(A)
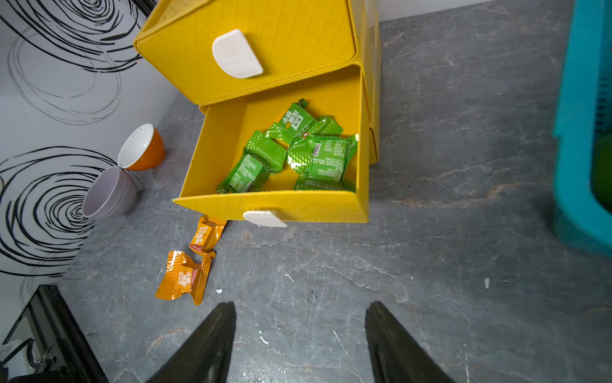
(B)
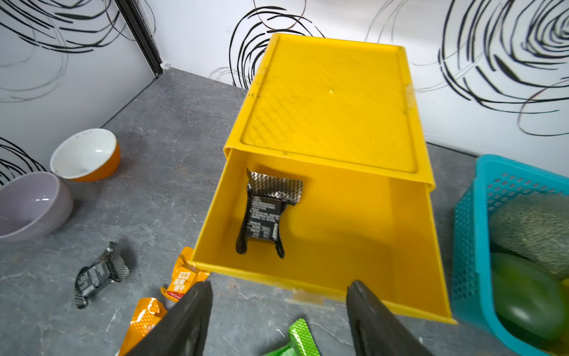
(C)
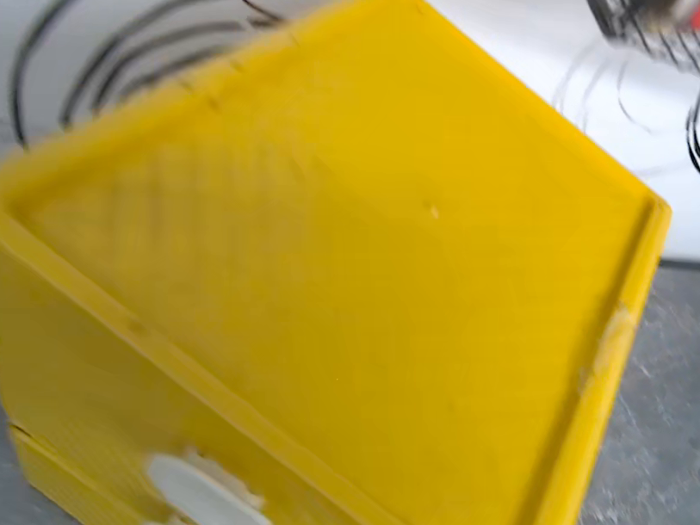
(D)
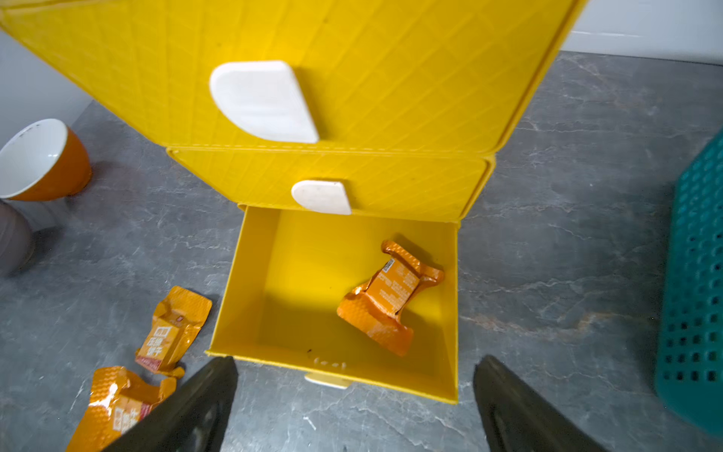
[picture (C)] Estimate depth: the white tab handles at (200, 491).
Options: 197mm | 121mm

197mm

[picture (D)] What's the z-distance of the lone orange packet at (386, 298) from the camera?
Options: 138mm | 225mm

225mm

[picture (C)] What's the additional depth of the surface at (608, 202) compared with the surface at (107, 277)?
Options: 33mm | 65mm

65mm

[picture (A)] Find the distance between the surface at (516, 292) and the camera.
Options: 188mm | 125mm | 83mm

188mm

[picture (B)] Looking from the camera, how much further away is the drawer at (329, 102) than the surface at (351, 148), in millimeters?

32mm

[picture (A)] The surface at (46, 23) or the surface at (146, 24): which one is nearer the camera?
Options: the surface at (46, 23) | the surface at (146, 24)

the surface at (146, 24)

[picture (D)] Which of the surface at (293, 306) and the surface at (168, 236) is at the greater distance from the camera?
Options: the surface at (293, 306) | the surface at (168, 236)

the surface at (168, 236)

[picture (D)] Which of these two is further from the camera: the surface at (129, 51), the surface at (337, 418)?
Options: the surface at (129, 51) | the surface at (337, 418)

the surface at (337, 418)

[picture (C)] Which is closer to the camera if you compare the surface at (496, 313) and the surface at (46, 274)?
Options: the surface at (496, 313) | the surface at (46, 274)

the surface at (46, 274)

